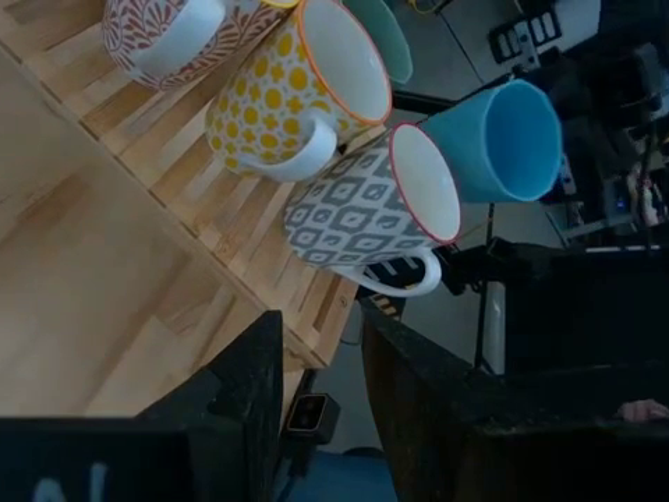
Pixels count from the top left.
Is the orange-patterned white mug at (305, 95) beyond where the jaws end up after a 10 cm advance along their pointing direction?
yes
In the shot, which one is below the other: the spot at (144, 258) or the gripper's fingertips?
the gripper's fingertips
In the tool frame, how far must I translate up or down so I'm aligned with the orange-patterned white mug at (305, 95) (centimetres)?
5.3 up
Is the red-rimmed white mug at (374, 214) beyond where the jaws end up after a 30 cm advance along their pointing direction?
no
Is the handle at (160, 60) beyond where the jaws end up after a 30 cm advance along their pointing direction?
no
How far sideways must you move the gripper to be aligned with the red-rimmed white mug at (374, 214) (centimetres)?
4.1 right
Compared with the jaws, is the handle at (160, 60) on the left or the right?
left
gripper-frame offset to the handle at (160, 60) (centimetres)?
8.0 left, 7.1 up and 17.2 forward
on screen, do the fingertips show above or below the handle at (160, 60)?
below
